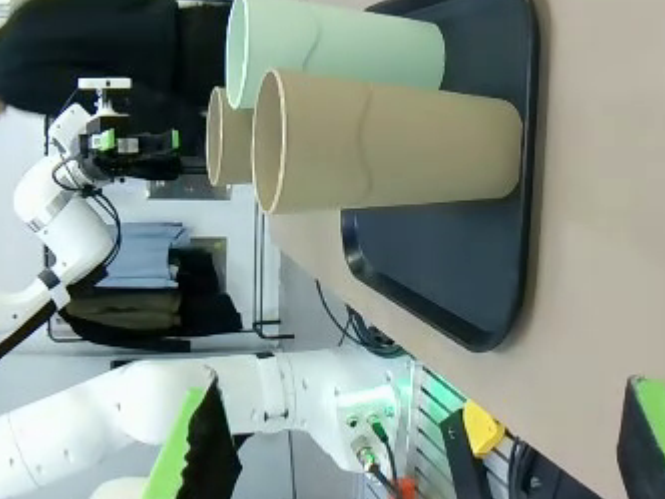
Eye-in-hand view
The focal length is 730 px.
The distance between the lens and the spot at [567, 317] is 0.404 m.
The picture puts the spot at [481, 79] at a depth of 0.485 m.
Measured from the camera, the spot at [247, 349] is 4.445 m away.
Checking the spot at [591, 185] against the spot at [507, 213], the one with less depth is the spot at [591, 185].
